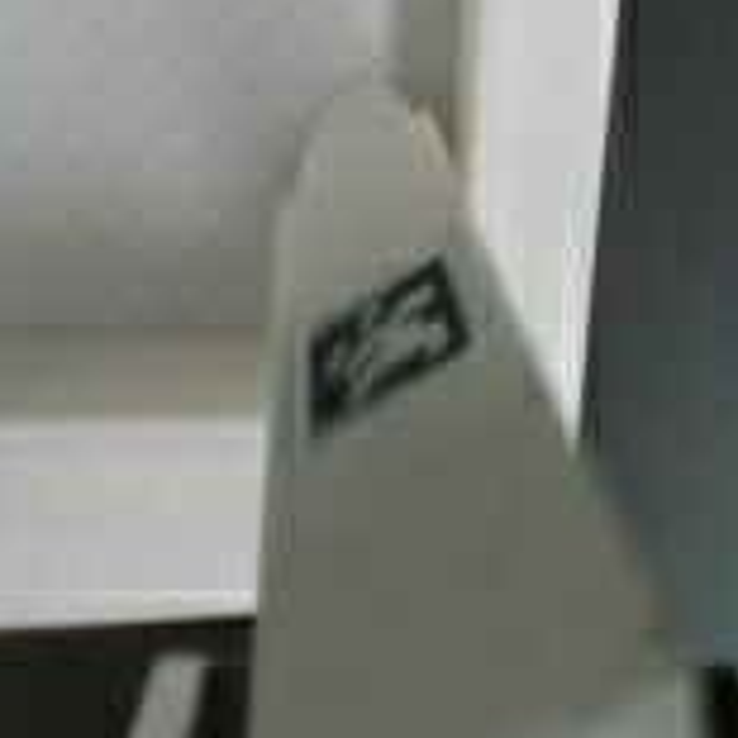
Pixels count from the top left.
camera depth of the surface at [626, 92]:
7.0 in
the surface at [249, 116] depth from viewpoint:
6.7 in
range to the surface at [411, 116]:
6.7 in
